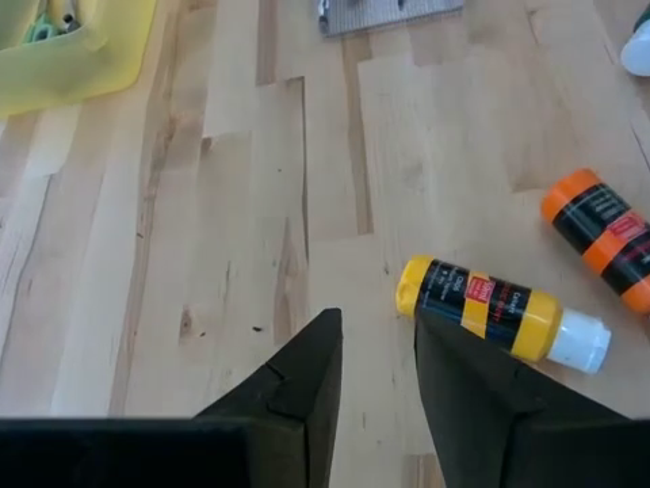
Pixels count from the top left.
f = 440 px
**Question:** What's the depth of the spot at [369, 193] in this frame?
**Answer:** Roughly 29.1cm.

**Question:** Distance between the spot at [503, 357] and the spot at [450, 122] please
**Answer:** Roughly 25.1cm.

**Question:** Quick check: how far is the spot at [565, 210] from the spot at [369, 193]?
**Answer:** Roughly 11.9cm.

